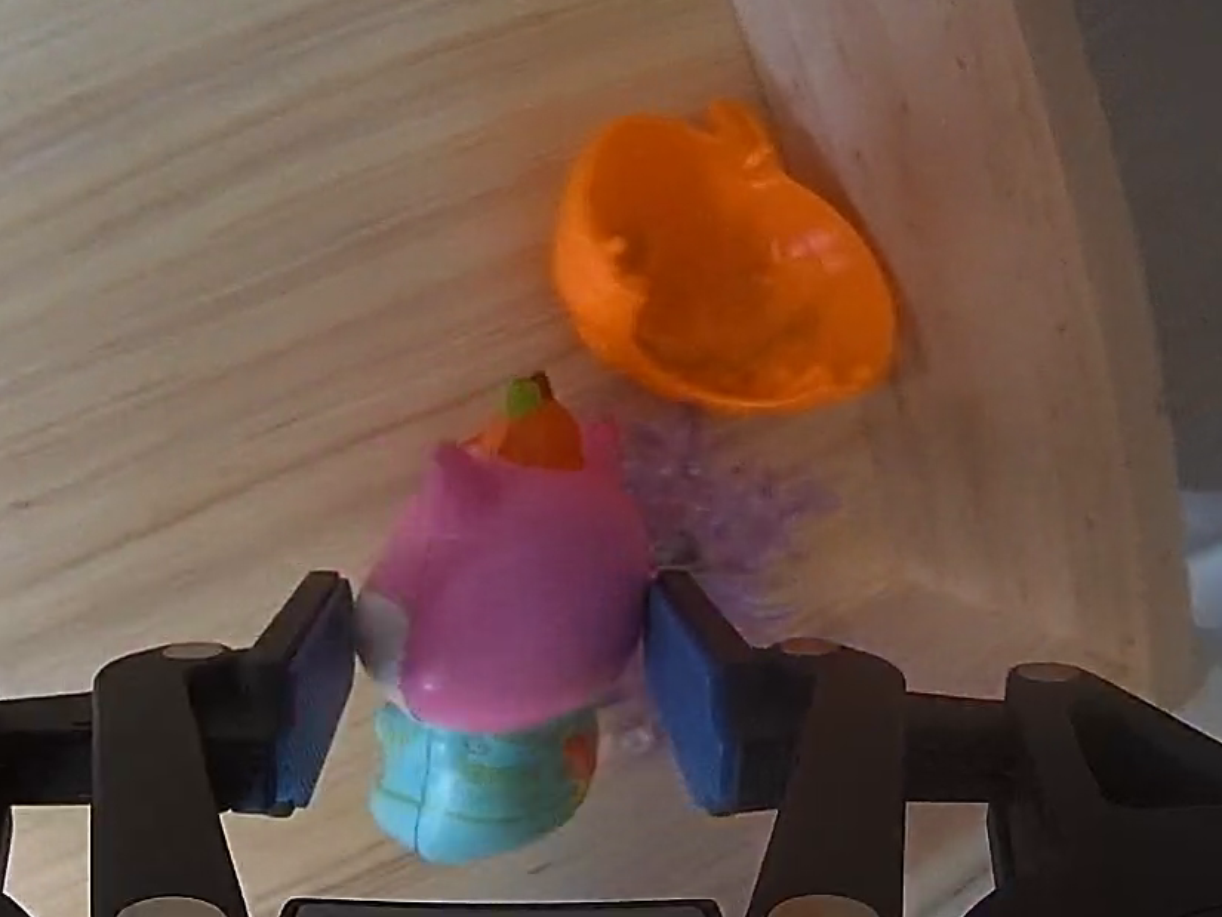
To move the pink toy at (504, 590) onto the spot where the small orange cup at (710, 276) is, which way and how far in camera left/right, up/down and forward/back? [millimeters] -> right by 34 mm, up by 38 mm, forward by 56 mm
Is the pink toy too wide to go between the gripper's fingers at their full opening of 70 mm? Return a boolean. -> false
